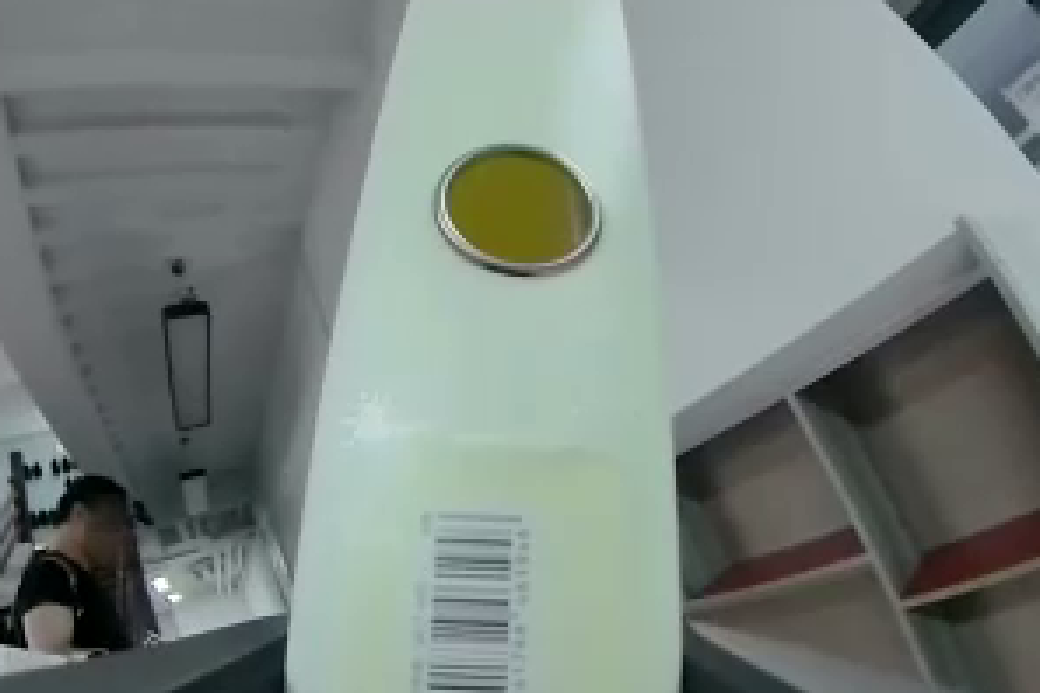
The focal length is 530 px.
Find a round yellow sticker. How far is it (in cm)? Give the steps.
Position in the image: (516, 208)
Edge pixels: (435, 210), (597, 210)
Size in the image = 597 - 435 = 162 px
Real size: about 3.1 cm
Depth = focal length * real size / size in the image = 530 * 3.1 / 162 = 10.1 cm
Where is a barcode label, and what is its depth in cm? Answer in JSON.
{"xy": [477, 617], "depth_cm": 7.4}
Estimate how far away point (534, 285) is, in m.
0.096
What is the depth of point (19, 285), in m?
1.601
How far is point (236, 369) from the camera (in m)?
3.102
